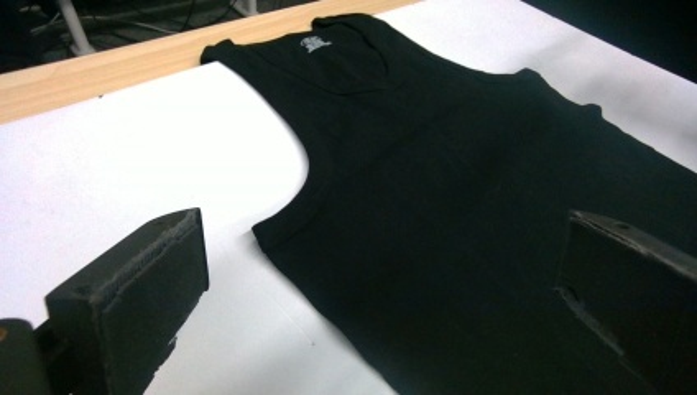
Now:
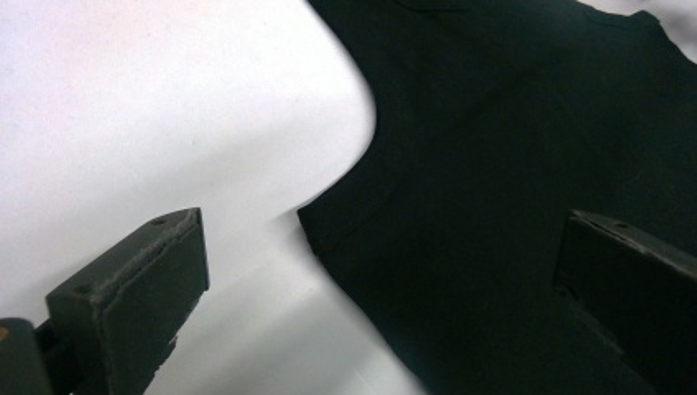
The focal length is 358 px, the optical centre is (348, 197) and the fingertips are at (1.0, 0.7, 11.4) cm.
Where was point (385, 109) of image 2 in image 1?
[314, 162]
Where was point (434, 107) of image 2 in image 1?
[349, 157]
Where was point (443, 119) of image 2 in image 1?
[355, 164]
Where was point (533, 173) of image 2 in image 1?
[420, 193]
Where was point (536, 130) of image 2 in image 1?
[425, 164]
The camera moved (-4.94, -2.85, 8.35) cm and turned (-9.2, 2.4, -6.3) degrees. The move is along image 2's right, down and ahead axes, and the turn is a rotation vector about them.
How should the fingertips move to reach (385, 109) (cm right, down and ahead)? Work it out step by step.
Match in image 1: (314, 162)
Lens distortion: small
Corrected for the turn = (314, 162) rotated by (9.2, -2.4, 6.3) degrees = (305, 98)
Parallax in x = 305 - 385 = -80 px
Pixels from centre = 305 - 348 = -43 px
Depth = (focal length · move right - pixels from centre · move ahead) / parallax = (358 · (-4.94) - (-43) · 8.35) / (-80) = (-1768.52 - (-359.05)) / (-80) = -1409.47 / (-80) = 17.6 cm
Right of the camera = (x - centre x) · depth / focal length = (385 - 348) · 17.6 / 358 = 1.8 cm
Down from the camera = (y - centre y) · depth / focal length = (109 - 197) · 17.6 / 358 = -4.3 cm
From the fingertips = (right, down, depth) - fingertips = (1.8, -4.3, 17.6) - (1.0, 0.7, 11.4) = (0.8, -5.0, 6.2) cm
Between the fingers? no
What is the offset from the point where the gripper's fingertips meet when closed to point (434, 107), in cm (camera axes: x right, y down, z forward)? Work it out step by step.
Match in image 1: (349, 157)
Lens distortion: small
Corrected for the turn = (349, 157) rotated by (9.2, -2.4, 6.3) degrees = (342, 97)
Parallax in x = 342 - 434 = -92 px
Pixels from centre = 342 - 348 = -6 px
Depth = (focal length · move right - pixels from centre · move ahead) / parallax = (358 · (-4.94) - (-6) · 8.35) / (-92) = (-1768.52 - (-50.1)) / (-92) = -1718.42 / (-92) = 18.7 cm
Right of the camera = (x - centre x) · depth / focal length = (434 - 348) · 18.7 / 358 = 4.5 cm
Down from the camera = (y - centre y) · depth / focal length = (107 - 197) · 18.7 / 358 = -4.7 cm
From the fingertips = (right, down, depth) - fingertips = (4.5, -4.7, 18.7) - (1.0, 0.7, 11.4) = (3.5, -5.4, 7.3) cm
Between the fingers? no
